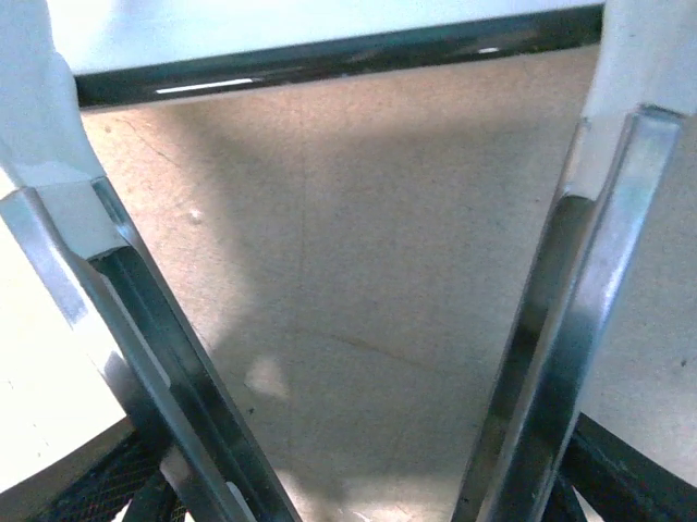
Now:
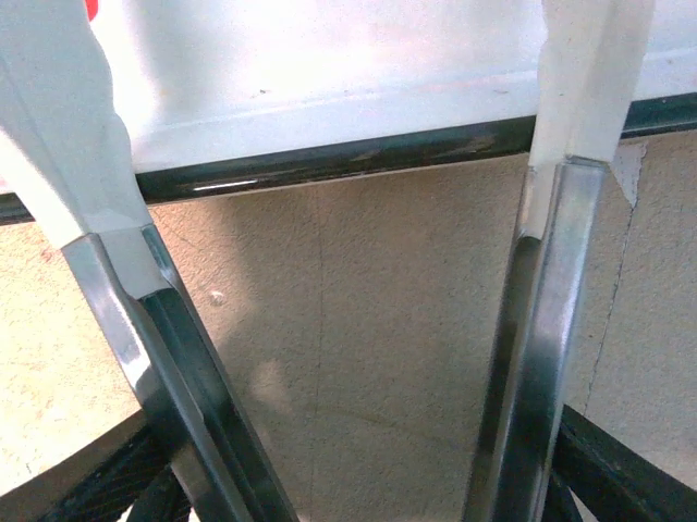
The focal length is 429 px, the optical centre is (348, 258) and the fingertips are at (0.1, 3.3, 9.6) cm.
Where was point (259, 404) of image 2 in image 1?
[238, 325]
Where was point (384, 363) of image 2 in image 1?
[367, 286]
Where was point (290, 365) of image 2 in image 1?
[270, 287]
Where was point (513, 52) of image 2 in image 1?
out of view
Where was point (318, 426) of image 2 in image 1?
[297, 349]
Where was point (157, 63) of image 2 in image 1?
out of view
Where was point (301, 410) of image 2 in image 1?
[280, 332]
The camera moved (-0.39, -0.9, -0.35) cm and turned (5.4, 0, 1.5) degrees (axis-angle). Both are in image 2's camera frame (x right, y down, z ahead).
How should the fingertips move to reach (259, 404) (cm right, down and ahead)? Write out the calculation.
Match in image 1: (238, 325)
Lens distortion: small
Corrected for the turn = (238, 325) rotated by (-5.4, 0, -1.5) degrees = (238, 370)
Parallax in y = 370 - 404 = -34 px
Pixels from centre = 370 - 258 = 112 px
Depth = (focal length · move down - pixels from centre · move ahead) / parallax = (429 · (-0.9) - 112 · (-0.35)) / (-34) = (-386.1 - (-39.2)) / (-34) = -346.9 / (-34) = 10.2 cm
Right of the camera = (x - centre x) · depth / focal length = (259 - 348) · 10.2 / 429 = -2.1 cm
Down from the camera = (y - centre y) · depth / focal length = (404 - 258) · 10.2 / 429 = 3.5 cm
Offset = (right, down, depth) - fingertips = (-2.1, 3.5, 10.2) - (0.1, 3.3, 9.6) = (-2.2, 0.2, 0.6) cm
Is that point where the fingertips would close? maybe
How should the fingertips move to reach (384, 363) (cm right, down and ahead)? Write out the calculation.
Match in image 1: (367, 286)
Lens distortion: small
Corrected for the turn = (367, 286) rotated by (-5.4, 0, -1.5) degrees = (368, 326)
Parallax in y = 326 - 363 = -37 px
Pixels from centre = 326 - 258 = 68 px
Depth = (focal length · move down - pixels from centre · move ahead) / parallax = (429 · (-0.9) - 68 · (-0.35)) / (-37) = (-386.1 - (-23.8)) / (-37) = -362.3 / (-37) = 9.8 cm
Right of the camera = (x - centre x) · depth / focal length = (384 - 348) · 9.8 / 429 = 0.8 cm
Down from the camera = (y - centre y) · depth / focal length = (363 - 258) · 9.8 / 429 = 2.4 cm
Offset = (right, down, depth) - fingertips = (0.8, 2.4, 9.8) - (0.1, 3.3, 9.6) = (0.7, -0.9, 0.2) cm
Is that point where the fingertips would close? maybe
